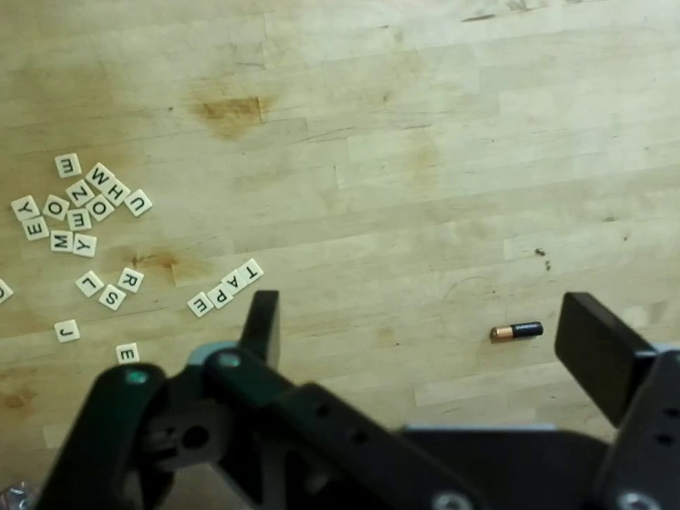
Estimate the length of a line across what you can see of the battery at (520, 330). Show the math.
True span ≈ 5.3 cm
Endpoints: (490, 335), (542, 328)
Span in pixels = √((542 − 490)² + (335 − 328)²) = 52 px
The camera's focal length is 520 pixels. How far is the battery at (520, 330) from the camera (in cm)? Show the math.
Depth = focal length × true span / span in pixels = 520 × 5.3 / 52 = 53.0 cm
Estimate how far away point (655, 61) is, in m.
0.497
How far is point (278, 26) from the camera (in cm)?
46.1
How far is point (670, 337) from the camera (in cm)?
55.1
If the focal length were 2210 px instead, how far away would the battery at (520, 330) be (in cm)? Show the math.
Depth = focal length × true span / span in pixels = 2210 × 5.3 / 52 = 225.2 cm
